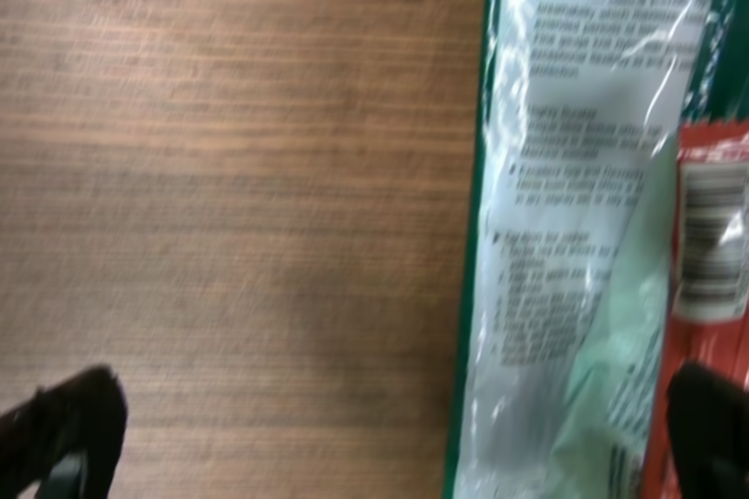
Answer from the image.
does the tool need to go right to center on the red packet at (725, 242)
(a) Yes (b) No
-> (a) Yes
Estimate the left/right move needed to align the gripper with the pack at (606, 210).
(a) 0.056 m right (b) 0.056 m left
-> (a) 0.056 m right
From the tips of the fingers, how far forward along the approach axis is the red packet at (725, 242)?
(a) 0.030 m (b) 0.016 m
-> (b) 0.016 m
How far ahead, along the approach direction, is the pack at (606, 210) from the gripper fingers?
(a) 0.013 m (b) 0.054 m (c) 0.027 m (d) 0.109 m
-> (b) 0.054 m
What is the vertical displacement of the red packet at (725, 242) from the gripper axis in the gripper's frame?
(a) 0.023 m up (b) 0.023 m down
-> (a) 0.023 m up
